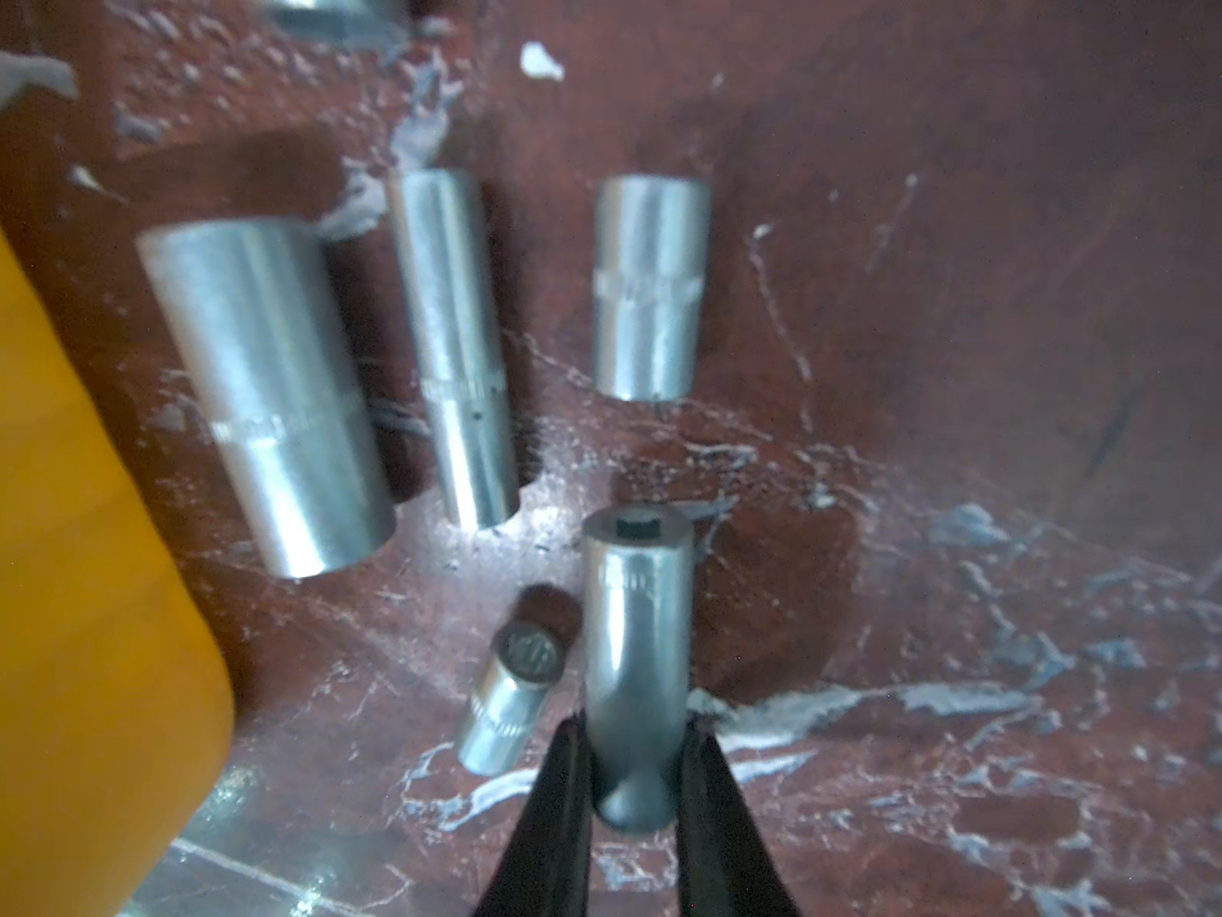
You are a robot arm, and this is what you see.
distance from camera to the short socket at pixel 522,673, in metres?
0.09
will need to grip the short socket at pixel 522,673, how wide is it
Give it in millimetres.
12
